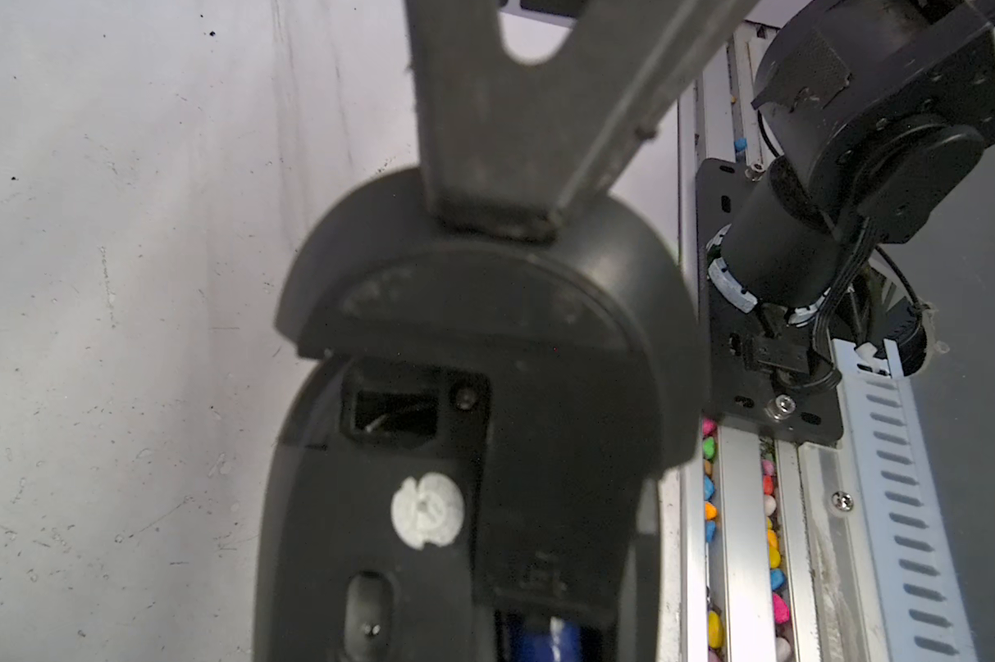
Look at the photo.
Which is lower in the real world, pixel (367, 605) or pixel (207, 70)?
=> Pixel (207, 70)
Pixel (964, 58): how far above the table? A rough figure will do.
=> 6 inches
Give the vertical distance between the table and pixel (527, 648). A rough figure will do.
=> 6 inches
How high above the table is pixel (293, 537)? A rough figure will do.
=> 6 inches
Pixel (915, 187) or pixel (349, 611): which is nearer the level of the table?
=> Pixel (915, 187)
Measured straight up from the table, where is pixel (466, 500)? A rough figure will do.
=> 6 inches
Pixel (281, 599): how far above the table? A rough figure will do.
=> 6 inches
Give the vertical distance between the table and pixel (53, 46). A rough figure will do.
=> 0 inches
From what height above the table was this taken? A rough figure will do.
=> 9 inches
